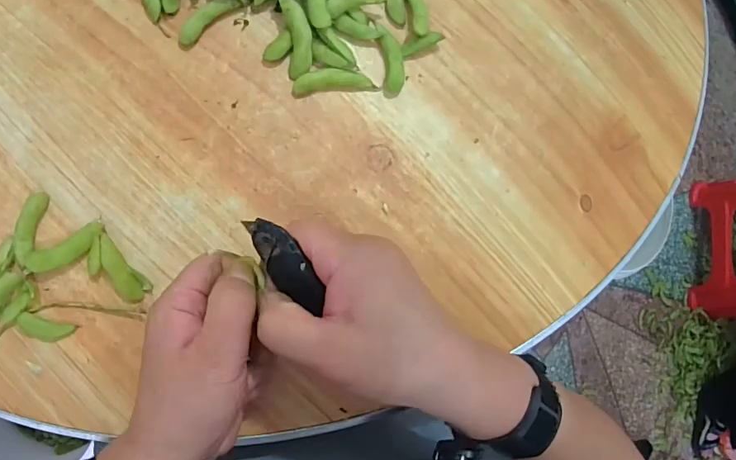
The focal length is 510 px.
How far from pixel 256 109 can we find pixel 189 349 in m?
0.165

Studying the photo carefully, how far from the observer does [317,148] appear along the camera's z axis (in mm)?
321

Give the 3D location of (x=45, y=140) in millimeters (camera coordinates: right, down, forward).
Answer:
(-209, -62, 281)

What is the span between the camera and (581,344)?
3.960ft

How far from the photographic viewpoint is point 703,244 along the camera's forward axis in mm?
1318

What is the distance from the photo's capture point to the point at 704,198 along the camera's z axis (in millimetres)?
1296

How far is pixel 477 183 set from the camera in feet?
1.126

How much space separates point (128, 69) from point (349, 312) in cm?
22.3

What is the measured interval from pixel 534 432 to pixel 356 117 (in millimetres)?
220

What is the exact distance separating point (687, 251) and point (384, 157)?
137.0cm

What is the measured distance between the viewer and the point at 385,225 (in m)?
0.326

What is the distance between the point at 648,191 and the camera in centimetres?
38.2

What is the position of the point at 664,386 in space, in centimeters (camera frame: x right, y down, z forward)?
(88.6, 42.4, 123.8)

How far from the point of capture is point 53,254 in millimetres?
268

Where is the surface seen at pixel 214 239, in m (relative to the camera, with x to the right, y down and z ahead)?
(-0.094, 0.006, 0.301)

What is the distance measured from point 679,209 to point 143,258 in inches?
58.80

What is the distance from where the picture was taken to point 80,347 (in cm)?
27.5
